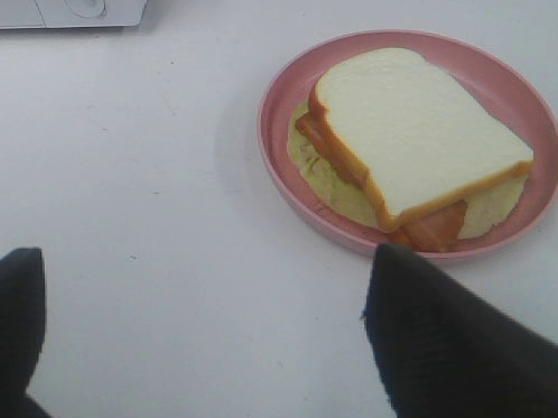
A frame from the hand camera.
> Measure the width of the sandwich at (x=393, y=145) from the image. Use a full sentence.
Side to side, the width of the sandwich at (x=393, y=145) is about 0.150 metres.
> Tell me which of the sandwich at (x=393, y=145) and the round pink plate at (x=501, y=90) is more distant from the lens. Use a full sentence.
In this photo, of the sandwich at (x=393, y=145) and the round pink plate at (x=501, y=90), the more distant one is the round pink plate.
